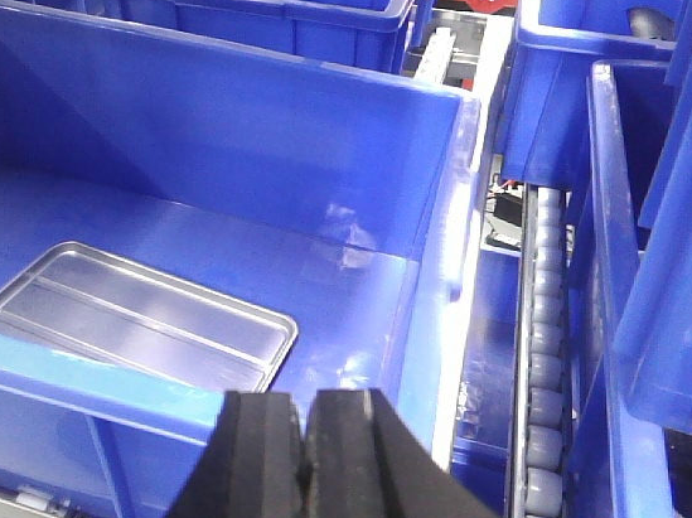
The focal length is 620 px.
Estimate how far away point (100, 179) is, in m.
0.64
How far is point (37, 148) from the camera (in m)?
0.64
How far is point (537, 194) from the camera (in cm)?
69.1
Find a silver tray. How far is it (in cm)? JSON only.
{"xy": [85, 301], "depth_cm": 52.6}
